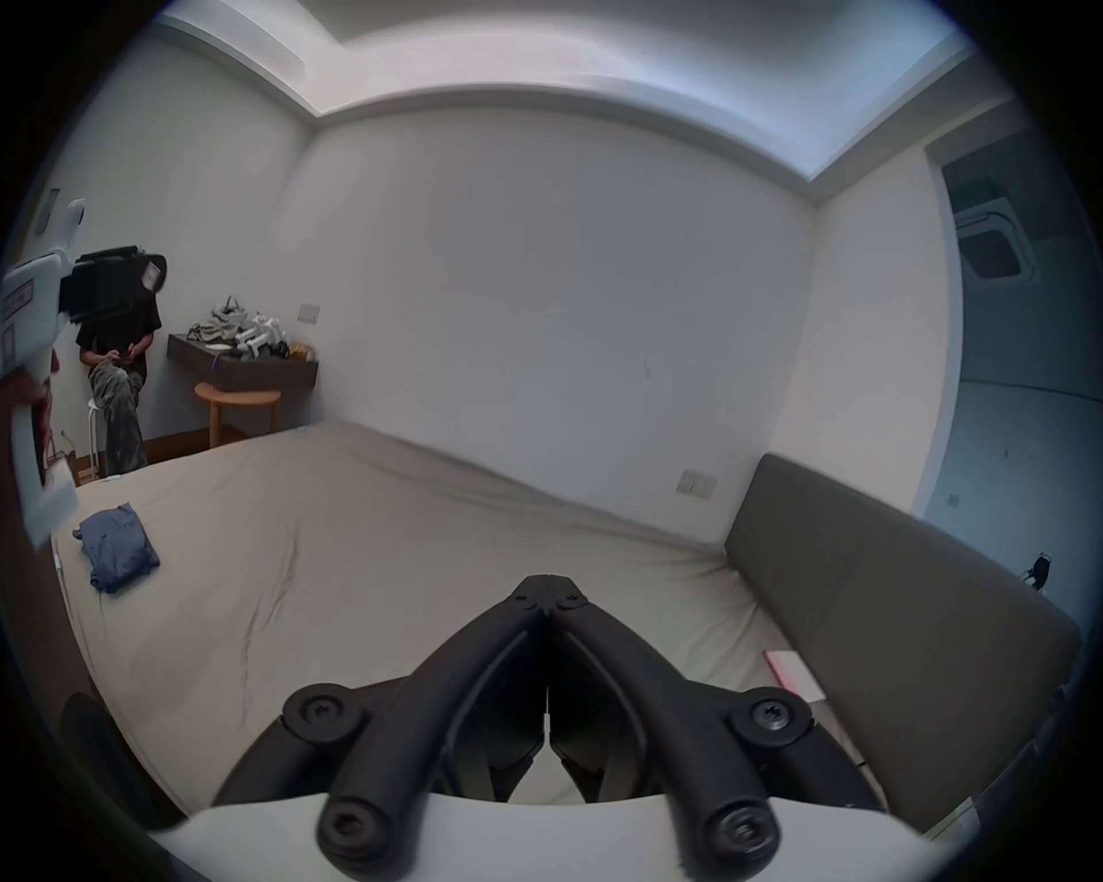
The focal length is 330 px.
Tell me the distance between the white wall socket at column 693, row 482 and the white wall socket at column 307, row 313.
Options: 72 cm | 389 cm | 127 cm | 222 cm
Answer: 222 cm
